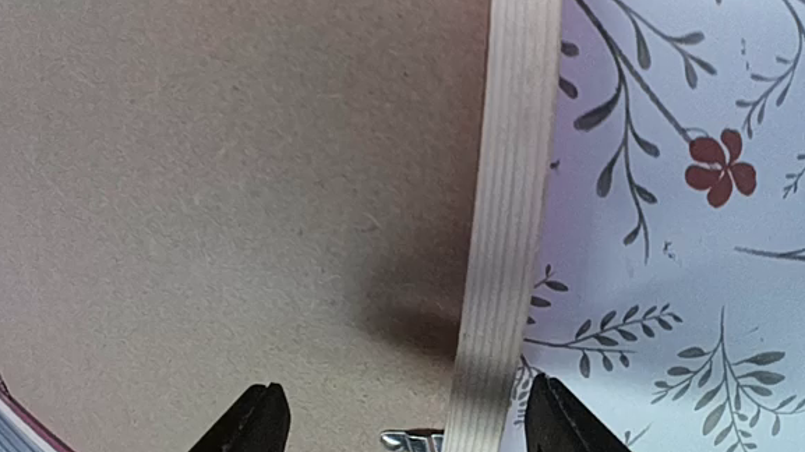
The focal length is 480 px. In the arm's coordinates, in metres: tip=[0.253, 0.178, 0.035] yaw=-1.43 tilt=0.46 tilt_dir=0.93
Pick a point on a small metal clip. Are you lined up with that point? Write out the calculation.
Small metal clip: pixel (424, 444)
Going straight down, the gripper lands at: (430, 361)
Gap right in the picture ~ -0.001 m
Gap up in the picture ~ -0.029 m
Picture right, in the arm's axes = (cos(yaw), sin(yaw)) = (cos(-1.43), sin(-1.43)) = (0.140, -0.990)
Picture up, in the arm's axes = (-sin(yaw), cos(yaw)) = (0.990, 0.140)
Move = gap right * picture right + gap up * picture up = -0.001 * (0.140, -0.990) + (-0.029) * (0.990, 0.140) = (-0.029, -0.003) m
Goal = tip + move = (0.253, 0.178) + (-0.029, -0.003) = (0.224, 0.175) m
Distance to move = sqrt((-0.029)**2 + (-0.003)**2) = 0.029 m
Lined up (within 0.02 m)? 0.029 >= 0.02, so no
